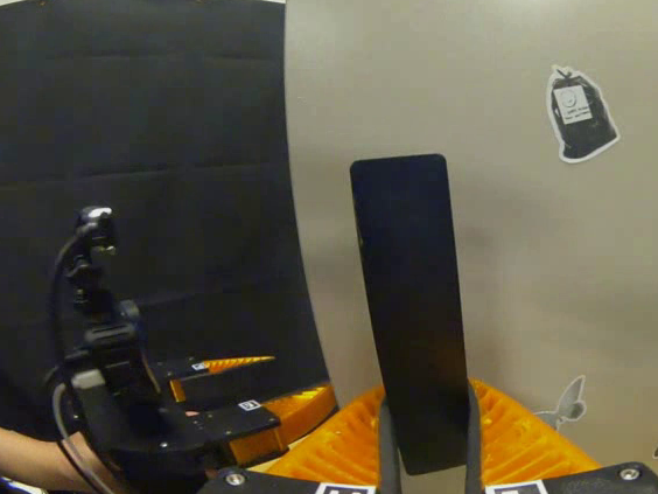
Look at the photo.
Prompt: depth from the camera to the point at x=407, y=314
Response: 0.118 metres

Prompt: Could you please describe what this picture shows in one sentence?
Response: A gripper with orange ribbed fingers holds a dark, flat, rectangular object over a pale grey-beige surface with stickers on it, while another similar gripper and part of a person's arm appear at the left in front of black fabric.

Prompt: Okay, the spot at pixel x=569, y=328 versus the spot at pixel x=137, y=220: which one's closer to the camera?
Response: the spot at pixel x=569, y=328

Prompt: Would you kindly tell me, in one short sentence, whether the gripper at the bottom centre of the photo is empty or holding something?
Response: It is holding something between its fingers.

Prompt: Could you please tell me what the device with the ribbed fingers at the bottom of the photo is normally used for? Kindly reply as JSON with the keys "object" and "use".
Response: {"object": "gripper", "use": "grasping and holding objects"}

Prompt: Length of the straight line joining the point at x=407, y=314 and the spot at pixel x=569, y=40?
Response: 0.151 metres

